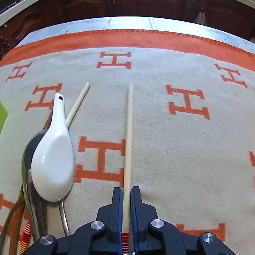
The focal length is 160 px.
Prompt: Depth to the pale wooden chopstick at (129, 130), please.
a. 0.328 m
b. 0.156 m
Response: b

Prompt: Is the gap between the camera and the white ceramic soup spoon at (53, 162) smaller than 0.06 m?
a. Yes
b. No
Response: b

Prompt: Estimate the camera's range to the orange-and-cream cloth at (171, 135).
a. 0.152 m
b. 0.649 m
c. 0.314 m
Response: a

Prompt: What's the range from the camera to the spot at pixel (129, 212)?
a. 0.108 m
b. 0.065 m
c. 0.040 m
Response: a

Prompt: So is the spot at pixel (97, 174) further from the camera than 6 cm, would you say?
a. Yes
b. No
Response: a

